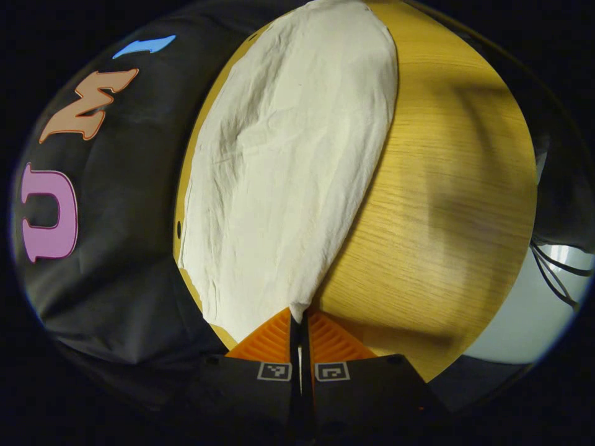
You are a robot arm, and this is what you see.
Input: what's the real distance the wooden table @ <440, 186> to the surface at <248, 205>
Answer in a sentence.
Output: As the crow flies, the wooden table @ <440, 186> to the surface at <248, 205> is 0.167 m.
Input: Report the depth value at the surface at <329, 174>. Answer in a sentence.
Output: From the viewpoint of this photo, the surface at <329, 174> is 0.120 m away.
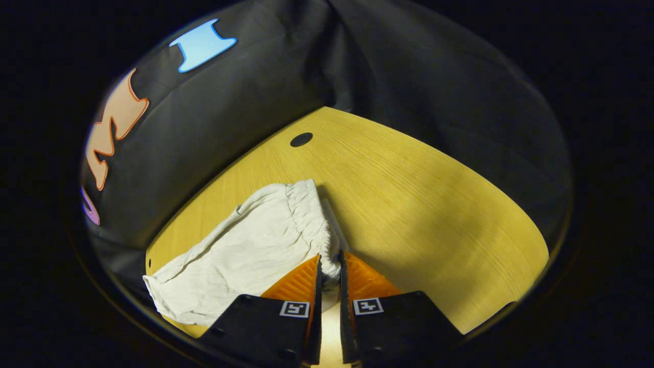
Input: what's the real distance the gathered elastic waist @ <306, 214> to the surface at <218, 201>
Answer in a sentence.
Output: As the crow flies, the gathered elastic waist @ <306, 214> to the surface at <218, 201> is 0.268 m.
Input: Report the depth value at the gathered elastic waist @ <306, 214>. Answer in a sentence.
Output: From the viewpoint of this photo, the gathered elastic waist @ <306, 214> is 0.183 m away.
